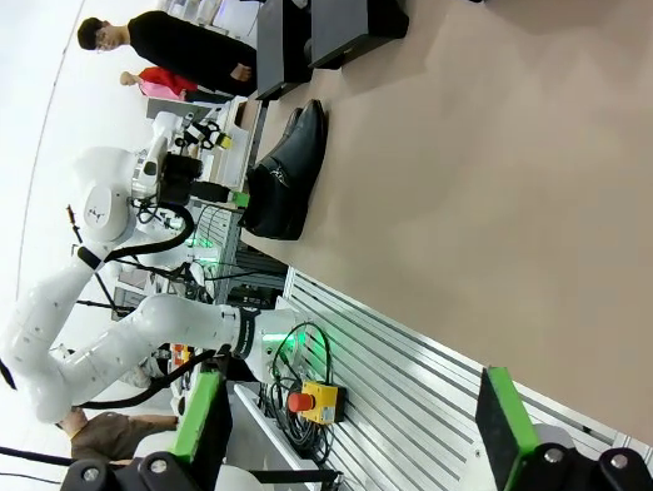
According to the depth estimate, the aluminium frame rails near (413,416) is 669 mm from the camera.
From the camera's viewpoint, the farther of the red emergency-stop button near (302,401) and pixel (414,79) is the red emergency-stop button near (302,401).
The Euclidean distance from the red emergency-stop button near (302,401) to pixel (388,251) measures 422 mm.
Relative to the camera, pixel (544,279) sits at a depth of 346 mm.
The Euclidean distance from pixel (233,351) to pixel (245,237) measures 316 mm.
